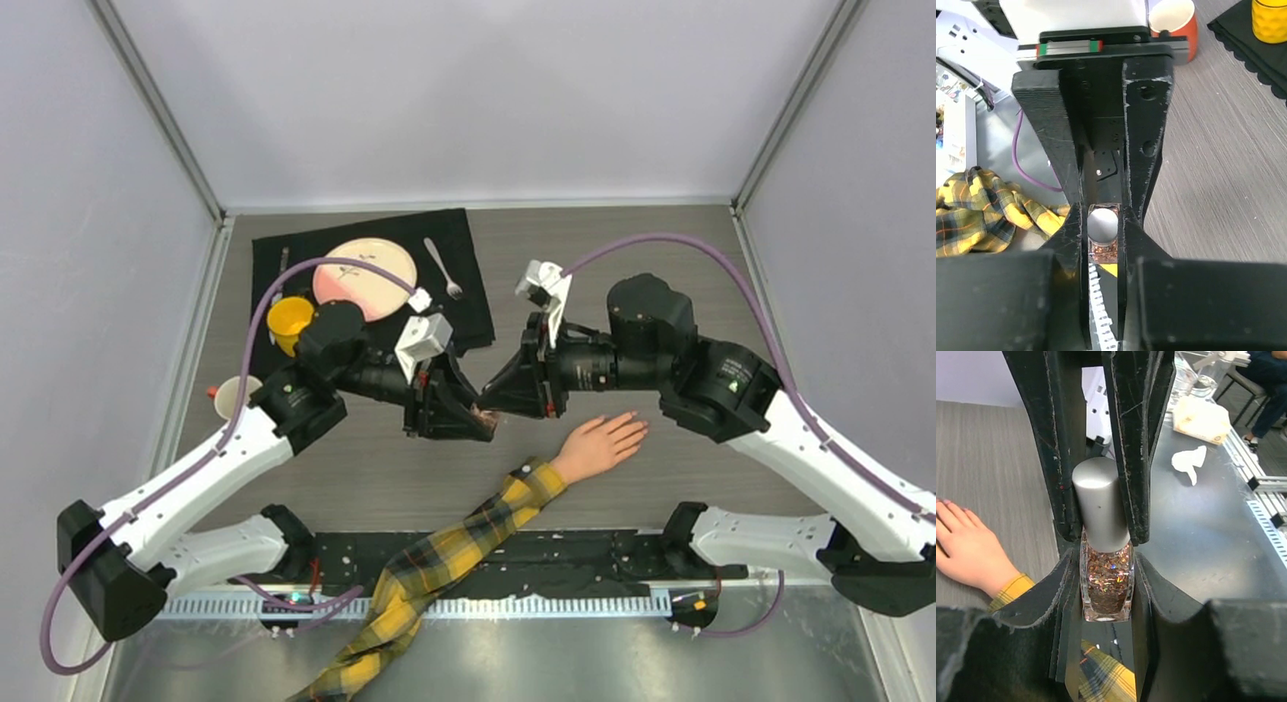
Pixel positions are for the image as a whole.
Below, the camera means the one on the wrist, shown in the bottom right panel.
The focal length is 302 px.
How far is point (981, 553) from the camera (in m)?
0.41
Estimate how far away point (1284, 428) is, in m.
2.46
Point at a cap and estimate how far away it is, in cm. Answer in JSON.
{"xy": [1101, 507], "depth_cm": 8.8}
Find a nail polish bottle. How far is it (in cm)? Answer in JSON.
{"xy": [1106, 595], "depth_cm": 11.1}
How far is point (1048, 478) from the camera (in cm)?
8.6
